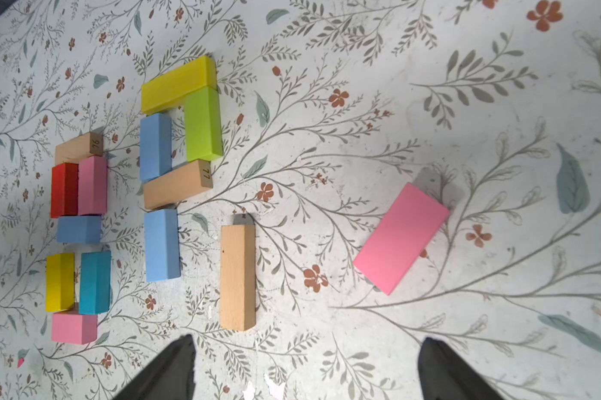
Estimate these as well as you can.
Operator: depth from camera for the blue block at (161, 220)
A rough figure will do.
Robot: around 269mm
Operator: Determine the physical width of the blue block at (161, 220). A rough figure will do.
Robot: around 31mm
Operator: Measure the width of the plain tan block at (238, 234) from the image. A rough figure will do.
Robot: around 27mm
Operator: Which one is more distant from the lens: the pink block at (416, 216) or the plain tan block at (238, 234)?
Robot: the plain tan block
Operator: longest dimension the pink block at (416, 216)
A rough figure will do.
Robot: around 60mm
